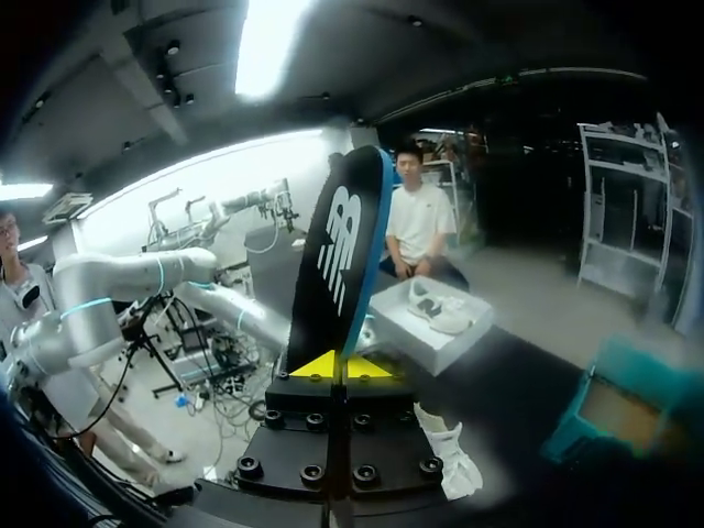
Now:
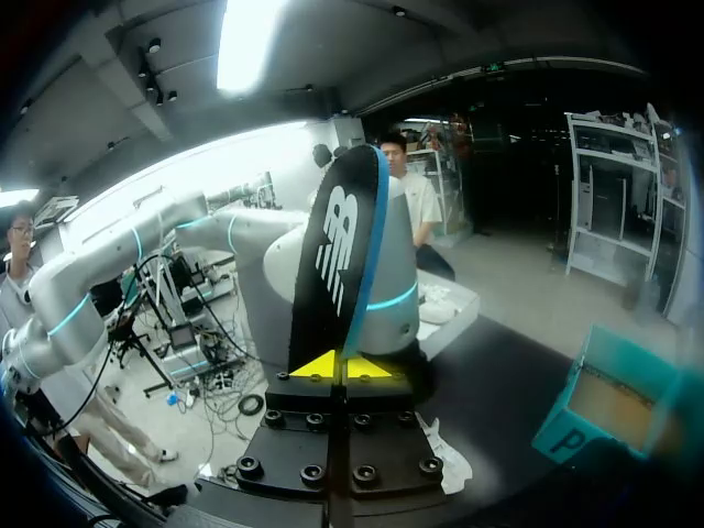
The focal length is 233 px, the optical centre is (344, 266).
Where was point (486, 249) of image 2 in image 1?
[499, 260]
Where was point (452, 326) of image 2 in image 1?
[466, 336]
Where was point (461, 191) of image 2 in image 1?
[475, 203]
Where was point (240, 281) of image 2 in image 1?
[254, 286]
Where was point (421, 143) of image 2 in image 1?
[437, 154]
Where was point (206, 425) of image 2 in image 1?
[215, 428]
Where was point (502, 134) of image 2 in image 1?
[516, 145]
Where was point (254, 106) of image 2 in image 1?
[271, 112]
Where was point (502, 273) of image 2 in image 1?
[514, 285]
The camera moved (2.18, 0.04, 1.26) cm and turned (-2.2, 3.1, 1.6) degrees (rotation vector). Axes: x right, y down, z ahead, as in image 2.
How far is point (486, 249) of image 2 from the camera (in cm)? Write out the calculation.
Same point in image 1: (499, 260)
Lens distortion: too large to triangulate
Depth by eye ~ 285.2 cm
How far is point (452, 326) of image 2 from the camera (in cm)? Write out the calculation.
Same point in image 1: (466, 336)
Lens distortion: too large to triangulate
Depth by eye ~ 59.2 cm
